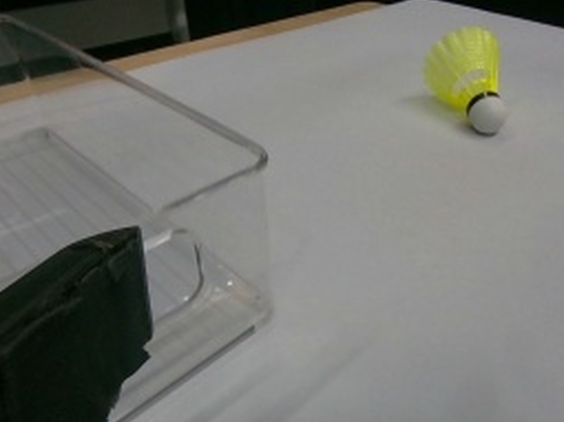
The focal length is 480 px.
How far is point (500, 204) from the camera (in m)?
0.29
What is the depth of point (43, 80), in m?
0.30
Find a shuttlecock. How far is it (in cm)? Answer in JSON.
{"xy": [463, 58], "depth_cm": 36.6}
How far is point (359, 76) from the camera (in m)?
0.44
